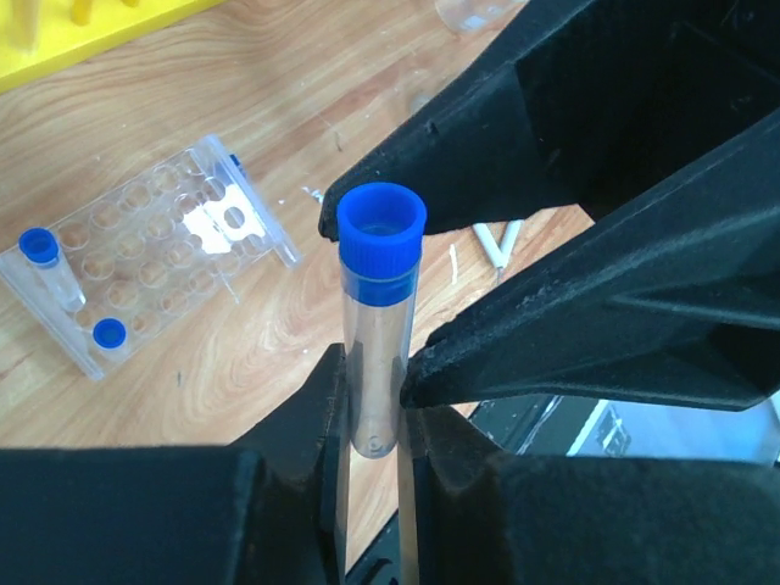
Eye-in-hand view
Operator: Someone says the tube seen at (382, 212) is nearer to the camera than the blue cap seen at (109, 329). Are they right?
Robot: yes
Operator: If a level laser beam moves upward across the image from its bottom, which of the blue cap seen at (109, 329) or the tube does it cross first?
Robot: the blue cap
Operator: Would a hand coming straight in from the left edge of the frame pass the tube's horizontal position before reaching the blue cap seen at (109, 329)'s?
Robot: no
Operator: Of the statements the tube is nearer or the blue cap seen at (109, 329) is nearer, regarding closeness to the lens, which one holds?
Robot: the tube is nearer
Operator: To put a marker next to the blue cap seen at (109, 329) on the side farthest from the tube, should it go on the left or right of the blue cap seen at (109, 329) in the photo?
Robot: left
Operator: Does a band rising from the image's bottom edge touch the tube before it touches the blue cap seen at (109, 329)?
Robot: no
